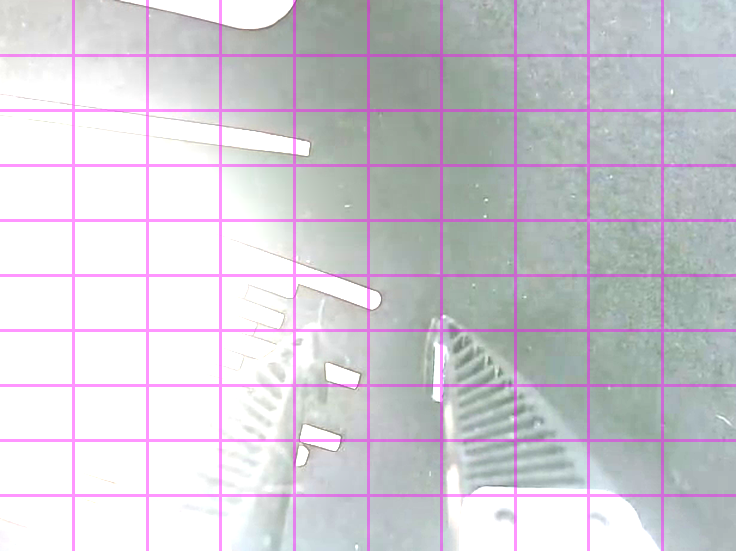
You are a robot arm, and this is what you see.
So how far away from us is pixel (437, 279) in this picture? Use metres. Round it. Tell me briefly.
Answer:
Approximately 0.18 m.
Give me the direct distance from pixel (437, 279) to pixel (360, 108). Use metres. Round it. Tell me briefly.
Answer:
I get 0.07 m.
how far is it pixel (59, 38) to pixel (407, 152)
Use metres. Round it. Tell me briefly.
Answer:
Best guess: 0.12 m.
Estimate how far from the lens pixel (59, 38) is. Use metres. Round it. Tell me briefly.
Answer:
Roughly 0.18 m.
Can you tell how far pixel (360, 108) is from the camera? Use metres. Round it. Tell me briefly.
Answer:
Depth: 0.19 m.
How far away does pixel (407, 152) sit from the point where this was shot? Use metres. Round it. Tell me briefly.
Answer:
It's 0.19 m away.
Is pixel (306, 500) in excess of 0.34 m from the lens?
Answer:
Nope
